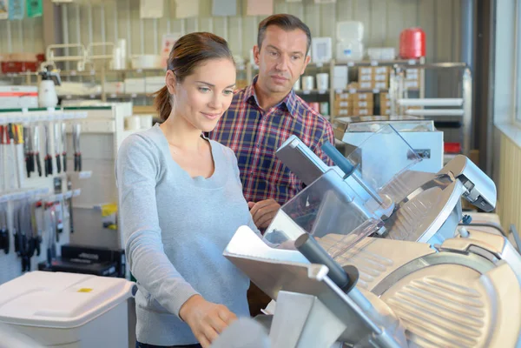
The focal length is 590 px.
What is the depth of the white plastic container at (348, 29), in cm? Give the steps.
Edges: (336, 31), (364, 31)
True size ≈ 36.3 cm
Apparent size = 364 − 336 = 28 px
Depth = focal length × true size ÷ apparent size = 590 × 36.3 ÷ 28 = 764.9 cm
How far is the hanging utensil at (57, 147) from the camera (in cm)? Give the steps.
Edges: (56, 122), (59, 173)
True size ≈ 38.0 cm
Apparent size = √((59 − 56)² + (173 − 122)²) = 51 px
Depth = focal length × true size ÷ apparent size = 590 × 38.0 ÷ 51 = 439.6 cm
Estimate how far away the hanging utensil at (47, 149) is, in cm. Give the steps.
Edges: (46, 124), (48, 175)
True size ≈ 37.6 cm
Apparent size = √((48 − 46)² + (175 − 124)²) = 51 px
Depth = focal length × true size ÷ apparent size = 590 × 37.6 ÷ 51 = 435.0 cm
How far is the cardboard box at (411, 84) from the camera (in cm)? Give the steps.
Edges: (404, 84), (418, 84)
True size ≈ 17.1 cm
Apparent size = 418 − 404 = 14 px
Depth = focal length × true size ÷ apparent size = 590 × 17.1 ÷ 14 = 720.6 cm
